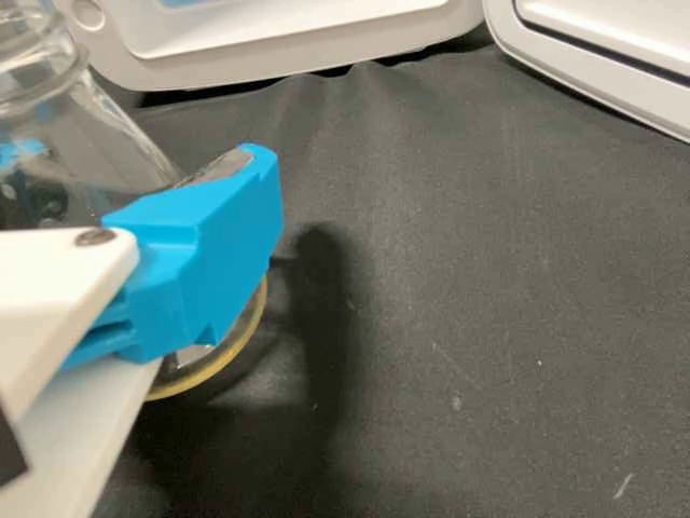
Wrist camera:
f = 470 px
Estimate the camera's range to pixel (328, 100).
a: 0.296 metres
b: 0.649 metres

a

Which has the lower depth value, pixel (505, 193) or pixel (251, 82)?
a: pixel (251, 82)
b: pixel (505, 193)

b

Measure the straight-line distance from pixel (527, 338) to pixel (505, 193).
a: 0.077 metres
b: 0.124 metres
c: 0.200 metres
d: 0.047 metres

a

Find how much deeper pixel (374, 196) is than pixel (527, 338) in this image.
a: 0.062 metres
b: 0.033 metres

a

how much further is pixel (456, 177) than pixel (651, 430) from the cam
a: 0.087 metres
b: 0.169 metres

a

